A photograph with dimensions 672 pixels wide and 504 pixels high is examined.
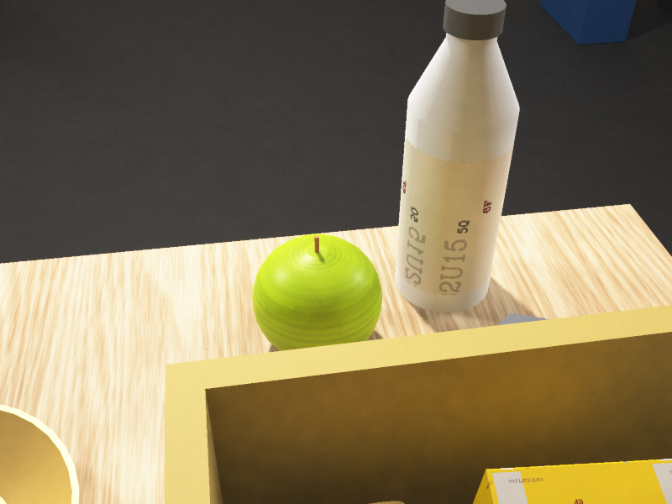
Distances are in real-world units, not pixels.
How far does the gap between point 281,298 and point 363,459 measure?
11.5 cm

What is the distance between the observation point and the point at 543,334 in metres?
0.290

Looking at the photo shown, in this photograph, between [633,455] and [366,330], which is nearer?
[633,455]

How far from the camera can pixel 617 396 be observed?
31.2 centimetres

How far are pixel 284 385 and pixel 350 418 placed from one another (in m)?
0.034

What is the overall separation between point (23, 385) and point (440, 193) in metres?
0.255

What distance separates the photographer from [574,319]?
0.296 m

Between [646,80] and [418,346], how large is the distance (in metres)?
2.028

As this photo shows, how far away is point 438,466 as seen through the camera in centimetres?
32.2

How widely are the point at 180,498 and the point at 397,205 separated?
1403mm

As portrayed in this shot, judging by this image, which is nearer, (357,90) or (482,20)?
(482,20)

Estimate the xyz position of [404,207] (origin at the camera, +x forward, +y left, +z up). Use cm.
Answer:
(44.7, -4.0, 2.6)

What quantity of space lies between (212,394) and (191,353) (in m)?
0.179

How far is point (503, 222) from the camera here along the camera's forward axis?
21.43 inches

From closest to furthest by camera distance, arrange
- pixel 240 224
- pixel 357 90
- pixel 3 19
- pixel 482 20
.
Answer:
pixel 482 20, pixel 240 224, pixel 357 90, pixel 3 19

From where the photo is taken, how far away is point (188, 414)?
25.9cm

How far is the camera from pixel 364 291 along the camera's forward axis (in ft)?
1.335

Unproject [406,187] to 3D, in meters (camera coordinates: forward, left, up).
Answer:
(0.438, -0.040, 0.037)

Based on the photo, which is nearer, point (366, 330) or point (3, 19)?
point (366, 330)

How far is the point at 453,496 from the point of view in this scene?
33.9 cm

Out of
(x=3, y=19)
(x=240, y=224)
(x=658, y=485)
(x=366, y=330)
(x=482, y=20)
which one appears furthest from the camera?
(x=3, y=19)

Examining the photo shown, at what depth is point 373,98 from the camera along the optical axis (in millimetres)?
1982

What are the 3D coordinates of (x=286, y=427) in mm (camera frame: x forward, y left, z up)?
(289, 19, -67)
